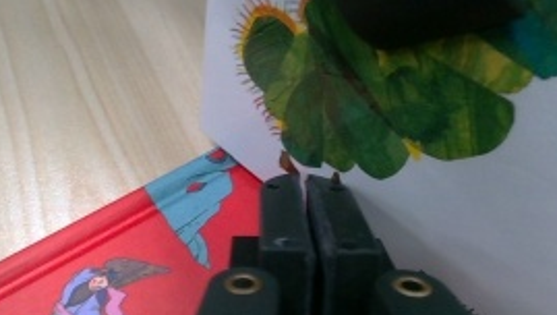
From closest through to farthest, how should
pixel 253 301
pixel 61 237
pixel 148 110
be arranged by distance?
pixel 253 301
pixel 61 237
pixel 148 110

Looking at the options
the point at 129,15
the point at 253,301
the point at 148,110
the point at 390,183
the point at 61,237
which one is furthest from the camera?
the point at 129,15

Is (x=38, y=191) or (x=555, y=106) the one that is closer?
(x=555, y=106)

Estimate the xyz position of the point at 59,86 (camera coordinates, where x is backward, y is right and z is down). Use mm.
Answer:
(-154, -76, -25)

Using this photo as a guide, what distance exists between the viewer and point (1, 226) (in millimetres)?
122

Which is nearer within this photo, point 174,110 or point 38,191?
point 38,191

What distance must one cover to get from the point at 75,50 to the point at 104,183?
0.061m

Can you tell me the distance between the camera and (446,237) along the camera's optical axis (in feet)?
0.290

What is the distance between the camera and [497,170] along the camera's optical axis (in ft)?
0.249

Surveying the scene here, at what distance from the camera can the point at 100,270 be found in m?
0.107

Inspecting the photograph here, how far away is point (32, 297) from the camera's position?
103 millimetres

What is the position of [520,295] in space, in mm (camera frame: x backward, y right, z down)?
(-80, 43, 24)

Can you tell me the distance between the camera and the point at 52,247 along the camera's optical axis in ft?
0.362

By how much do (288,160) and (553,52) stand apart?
2.08 inches

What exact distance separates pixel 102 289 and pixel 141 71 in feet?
0.271

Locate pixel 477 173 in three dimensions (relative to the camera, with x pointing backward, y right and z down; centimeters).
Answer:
(-7.9, 3.4, 0.3)

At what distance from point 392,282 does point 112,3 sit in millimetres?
163

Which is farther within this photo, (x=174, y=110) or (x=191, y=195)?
(x=174, y=110)

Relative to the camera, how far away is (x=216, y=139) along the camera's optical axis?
5.30 inches

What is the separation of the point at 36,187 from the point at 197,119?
2.09 inches

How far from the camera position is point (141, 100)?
151 mm

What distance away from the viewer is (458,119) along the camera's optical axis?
0.255 ft
